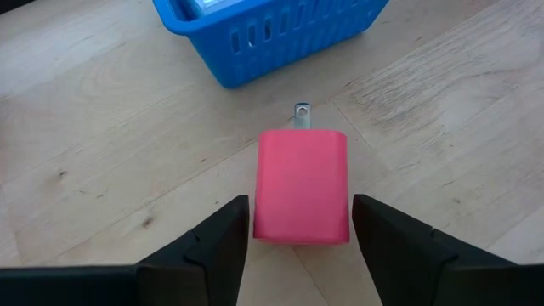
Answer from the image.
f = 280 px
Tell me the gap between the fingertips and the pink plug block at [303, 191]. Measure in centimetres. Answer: About 2.1 cm from the pink plug block at [303, 191].
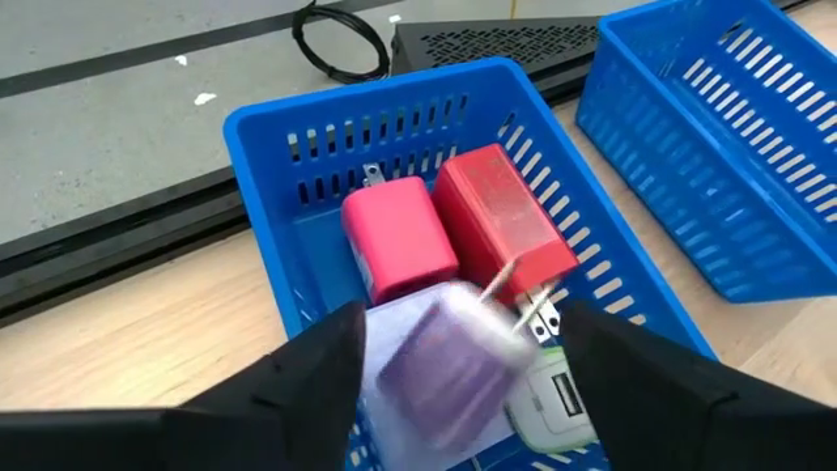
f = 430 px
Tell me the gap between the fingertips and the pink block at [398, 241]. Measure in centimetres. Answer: About 4.5 cm from the pink block at [398, 241].
